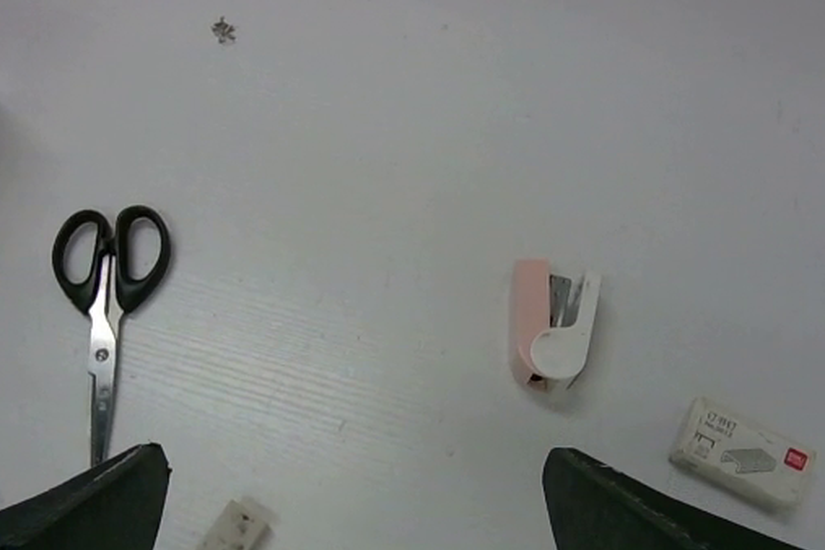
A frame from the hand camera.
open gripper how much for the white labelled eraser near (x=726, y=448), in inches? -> About 1.3 inches.
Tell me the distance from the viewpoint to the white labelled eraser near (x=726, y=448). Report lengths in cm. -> 28.6 centimetres or so.
